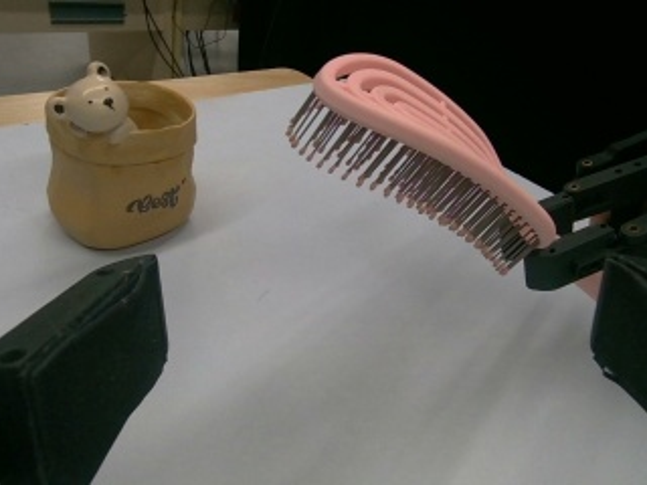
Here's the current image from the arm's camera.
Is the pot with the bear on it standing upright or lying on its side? The pot is standing upright.
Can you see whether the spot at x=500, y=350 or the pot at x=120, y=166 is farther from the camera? the spot at x=500, y=350
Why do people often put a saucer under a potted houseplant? It catches the extra water that drains out of the pot.
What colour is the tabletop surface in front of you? White or light grey
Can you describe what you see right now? A hairbrush is held up by a dark gripper over a pale tabletop, with a small decorated pot nearby and two dark gripper fingers at the edges of the view.
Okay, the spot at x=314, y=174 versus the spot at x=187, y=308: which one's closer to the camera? the spot at x=187, y=308
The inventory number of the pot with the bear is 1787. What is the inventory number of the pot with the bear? Its inventory number is 1787.
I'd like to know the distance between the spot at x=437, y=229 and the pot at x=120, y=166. approx. 24.6 centimetres
